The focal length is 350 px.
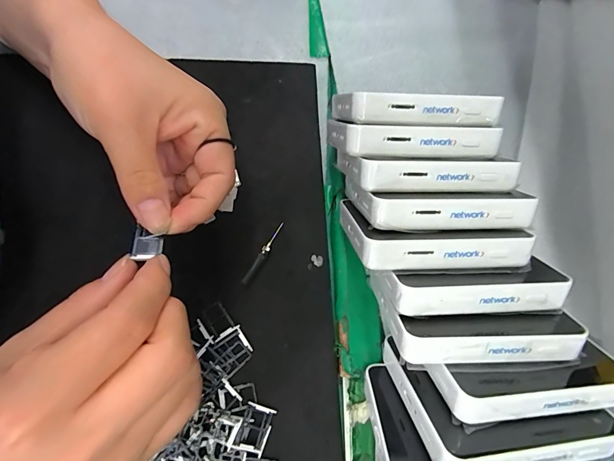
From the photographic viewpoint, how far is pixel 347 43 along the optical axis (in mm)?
311

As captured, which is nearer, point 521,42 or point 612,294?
point 612,294

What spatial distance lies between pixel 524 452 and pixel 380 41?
316 mm

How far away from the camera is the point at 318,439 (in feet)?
0.75

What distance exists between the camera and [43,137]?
0.26 m

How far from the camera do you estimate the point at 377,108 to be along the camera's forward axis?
0.21 metres

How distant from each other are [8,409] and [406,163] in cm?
19.8

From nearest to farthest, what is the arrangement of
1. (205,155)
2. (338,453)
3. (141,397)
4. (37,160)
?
(141,397) → (205,155) → (338,453) → (37,160)

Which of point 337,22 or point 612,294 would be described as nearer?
point 612,294

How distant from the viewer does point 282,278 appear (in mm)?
254

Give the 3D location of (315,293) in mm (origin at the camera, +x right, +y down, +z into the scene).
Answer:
(6, 45, 254)

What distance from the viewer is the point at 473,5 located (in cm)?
33.3

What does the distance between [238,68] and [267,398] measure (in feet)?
0.83

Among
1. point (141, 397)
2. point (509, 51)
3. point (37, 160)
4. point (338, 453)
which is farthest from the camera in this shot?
point (509, 51)

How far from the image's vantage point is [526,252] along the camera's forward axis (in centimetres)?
19.0

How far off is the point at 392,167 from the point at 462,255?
0.06 meters

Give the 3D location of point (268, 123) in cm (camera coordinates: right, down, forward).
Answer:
(-3.1, -8.6, 28.4)

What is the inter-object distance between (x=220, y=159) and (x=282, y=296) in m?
0.11

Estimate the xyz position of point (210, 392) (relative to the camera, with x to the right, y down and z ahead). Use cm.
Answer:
(-6.2, 10.3, 22.4)

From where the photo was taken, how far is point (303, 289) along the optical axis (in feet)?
0.83

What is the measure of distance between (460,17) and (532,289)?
269 mm

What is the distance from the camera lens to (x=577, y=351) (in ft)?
0.59

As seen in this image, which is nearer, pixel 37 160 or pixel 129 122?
pixel 129 122
